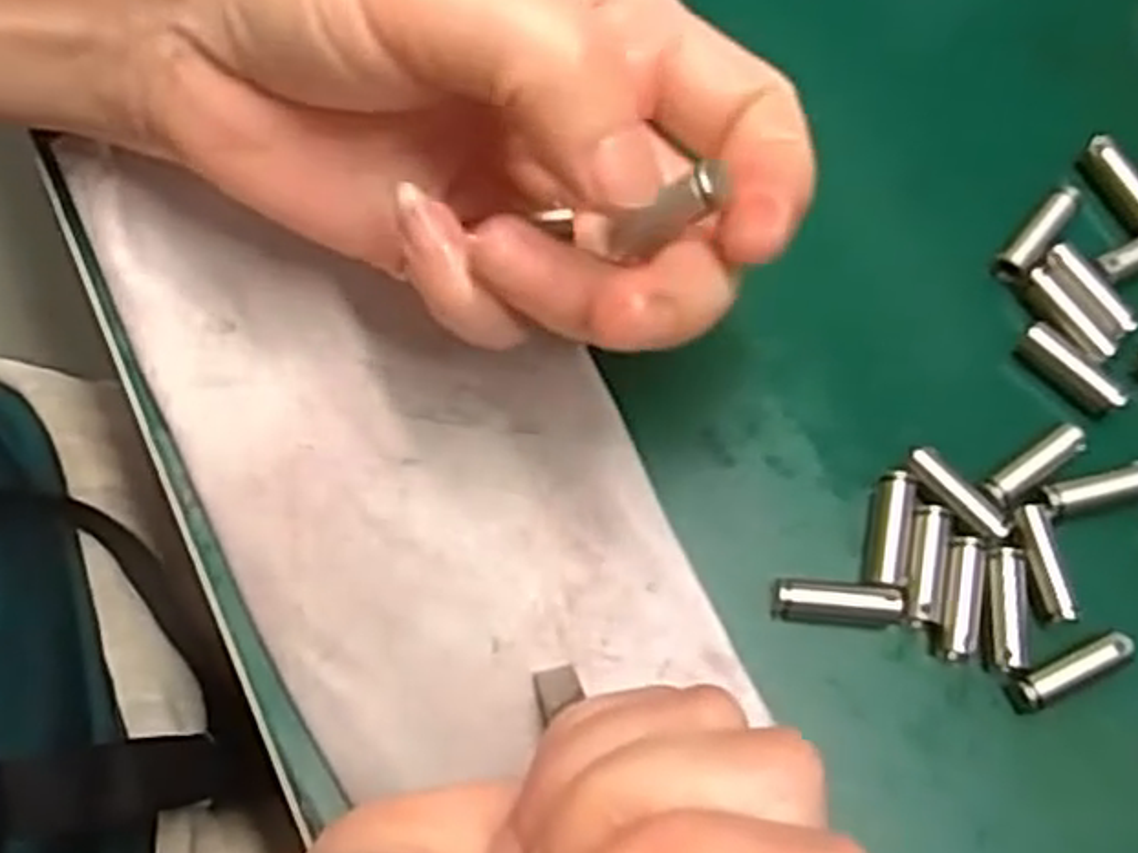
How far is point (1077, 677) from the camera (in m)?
0.233
